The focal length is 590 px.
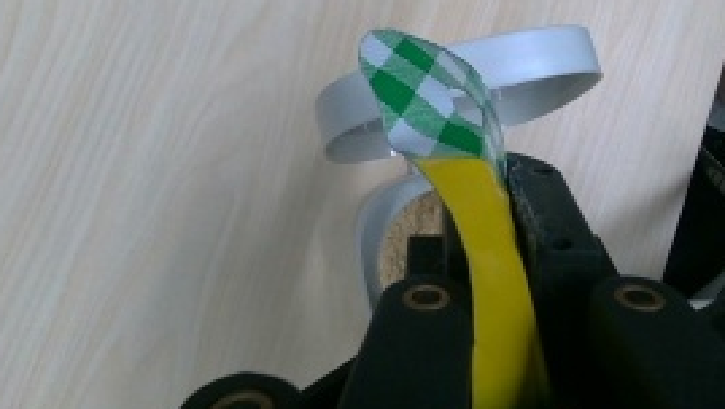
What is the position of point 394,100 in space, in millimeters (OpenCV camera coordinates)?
(5, -16, 89)

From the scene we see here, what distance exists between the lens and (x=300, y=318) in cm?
30.4

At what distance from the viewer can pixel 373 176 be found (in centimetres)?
30.3

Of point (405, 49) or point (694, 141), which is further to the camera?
point (694, 141)

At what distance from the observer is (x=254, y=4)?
300 mm

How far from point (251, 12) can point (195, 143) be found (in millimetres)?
72

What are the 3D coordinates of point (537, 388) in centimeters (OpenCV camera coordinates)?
(2.2, 2.3, 7.1)

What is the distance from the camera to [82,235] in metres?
0.302

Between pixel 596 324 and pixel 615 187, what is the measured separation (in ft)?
0.864

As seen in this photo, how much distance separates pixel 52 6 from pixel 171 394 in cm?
19.7

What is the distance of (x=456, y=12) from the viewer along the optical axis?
30.2 centimetres

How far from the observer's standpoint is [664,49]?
11.96 inches

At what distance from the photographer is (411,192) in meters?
0.204

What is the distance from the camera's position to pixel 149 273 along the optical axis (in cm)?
30.3

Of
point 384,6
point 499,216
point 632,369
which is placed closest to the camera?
point 632,369

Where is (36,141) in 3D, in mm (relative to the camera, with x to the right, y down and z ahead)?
(-154, -31, 301)

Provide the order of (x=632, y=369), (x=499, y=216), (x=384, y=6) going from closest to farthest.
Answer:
(x=632, y=369) < (x=499, y=216) < (x=384, y=6)

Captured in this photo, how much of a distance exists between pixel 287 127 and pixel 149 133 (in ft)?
0.216

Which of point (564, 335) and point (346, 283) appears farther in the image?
point (346, 283)

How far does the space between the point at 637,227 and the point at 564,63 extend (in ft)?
0.708

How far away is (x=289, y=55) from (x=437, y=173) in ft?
0.755

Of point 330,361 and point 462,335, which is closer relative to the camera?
point 462,335

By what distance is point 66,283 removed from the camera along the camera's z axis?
0.303 meters
